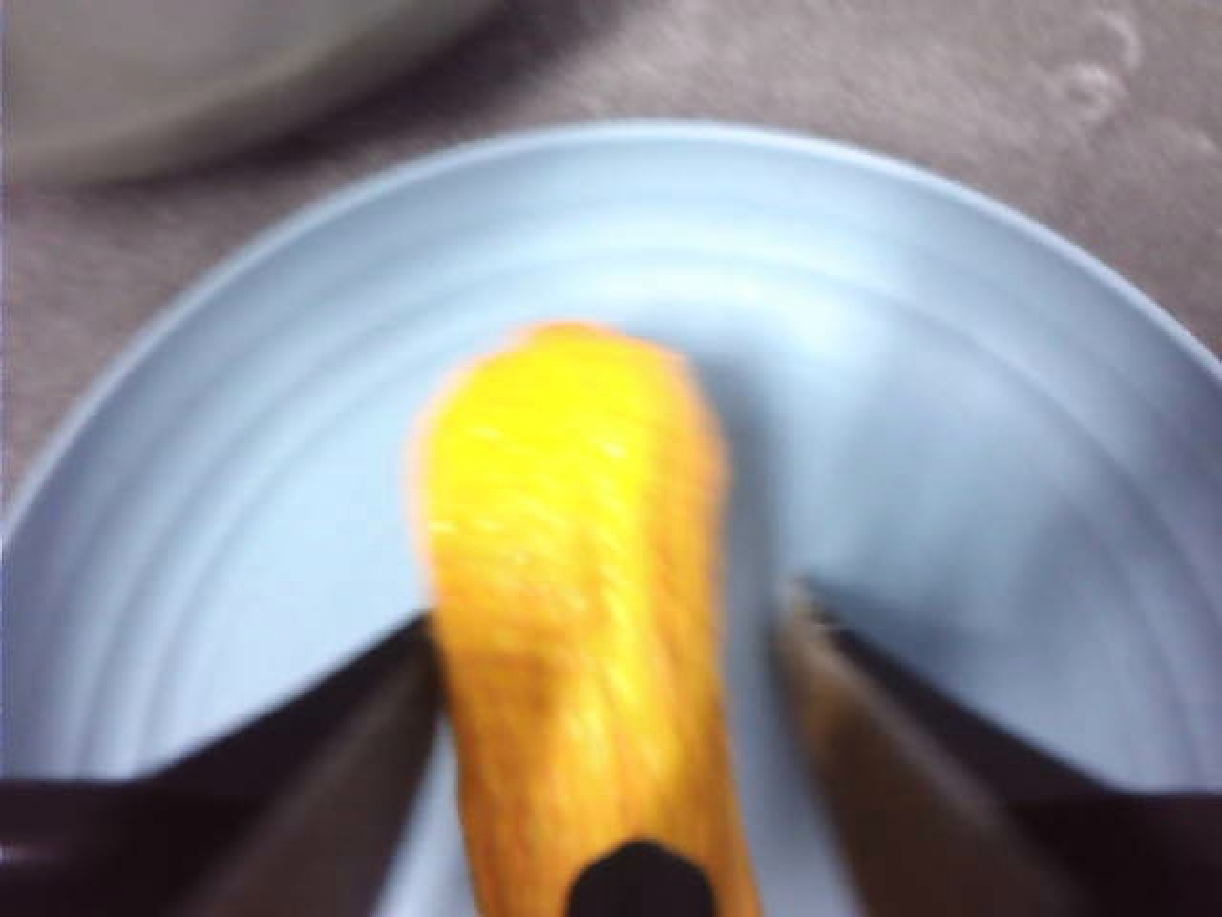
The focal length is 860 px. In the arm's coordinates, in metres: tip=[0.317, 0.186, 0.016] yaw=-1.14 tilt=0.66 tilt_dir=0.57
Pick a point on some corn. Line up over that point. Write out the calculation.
Corn: pixel (571, 614)
Going straight down, the gripper lands at: (625, 622)
Offset right in the image ≈ -0.003 m
Offset up in the image ≈ -0.003 m
Image right, in the arm's axes = (cos(yaw), sin(yaw)) = (cos(-1.14), sin(-1.14)) = (0.418, -0.909)
Image up, in the arm's axes = (-sin(yaw), cos(yaw)) = (0.909, 0.418)
Move = offset right * image right + offset up * image up = -0.003 * (0.418, -0.909) + (-0.003) * (0.909, 0.418) = (-0.004, 0.001) m
Goal = tip + move = (0.317, 0.186) + (-0.004, 0.001) = (0.313, 0.187) m
Distance to move = sqrt((-0.004)^2 + 0.001^2) = 0.004 m
Lined up before the move (within 0.02 m)? 0.004 < 0.02, so yes
